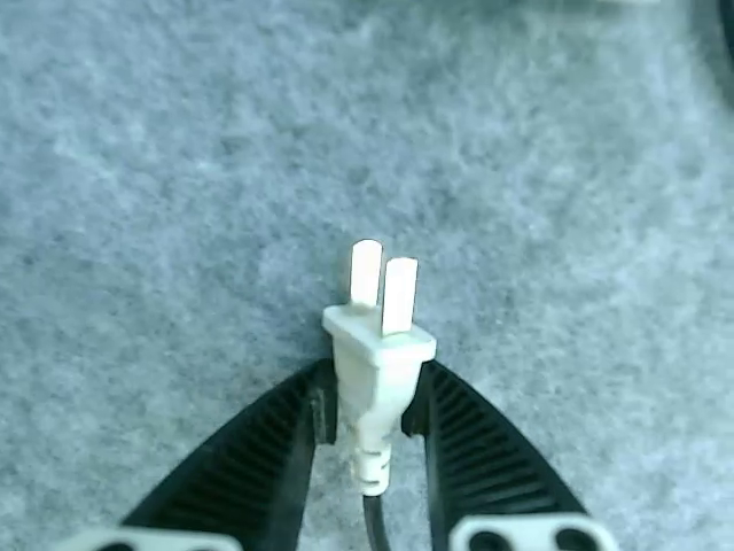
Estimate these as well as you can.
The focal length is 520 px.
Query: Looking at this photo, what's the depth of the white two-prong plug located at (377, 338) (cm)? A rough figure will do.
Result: The camera is 10 centimetres from the white two-prong plug located at (377, 338).
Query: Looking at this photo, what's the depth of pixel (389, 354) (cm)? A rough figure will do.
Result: The camera is 10 centimetres from pixel (389, 354).
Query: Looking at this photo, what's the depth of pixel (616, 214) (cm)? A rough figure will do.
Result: The camera is 11 centimetres from pixel (616, 214).
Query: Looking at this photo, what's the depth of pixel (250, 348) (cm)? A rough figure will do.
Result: The camera is 12 centimetres from pixel (250, 348).
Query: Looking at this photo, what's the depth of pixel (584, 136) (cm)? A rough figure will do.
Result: The camera is 10 centimetres from pixel (584, 136).
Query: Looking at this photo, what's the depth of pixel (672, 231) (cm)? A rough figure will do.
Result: The camera is 11 centimetres from pixel (672, 231).
